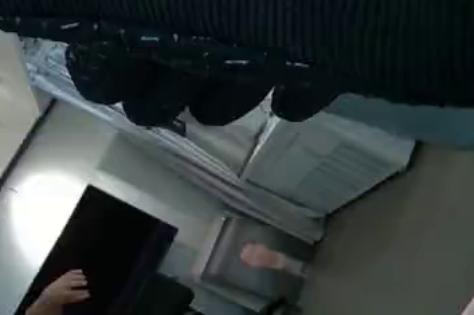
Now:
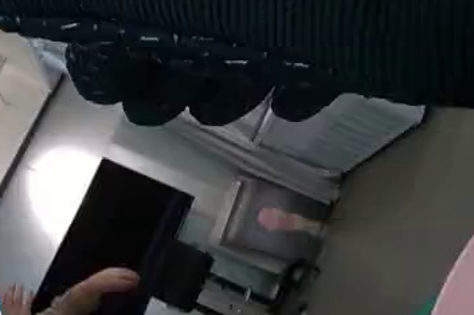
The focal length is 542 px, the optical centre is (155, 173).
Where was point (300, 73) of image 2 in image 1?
on the gripper
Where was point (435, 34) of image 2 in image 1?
on the gripper
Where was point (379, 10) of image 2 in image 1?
on the gripper
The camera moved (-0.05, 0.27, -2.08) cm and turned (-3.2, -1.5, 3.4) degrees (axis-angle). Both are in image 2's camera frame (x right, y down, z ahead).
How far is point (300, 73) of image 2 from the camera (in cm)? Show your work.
Match in image 1: it moves with the camera, so can't triangulate
Estimated depth ≈ 8.2 cm
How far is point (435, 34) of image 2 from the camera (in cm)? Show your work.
Match in image 1: it moves with the camera, so can't triangulate
Estimated depth ≈ 6.9 cm
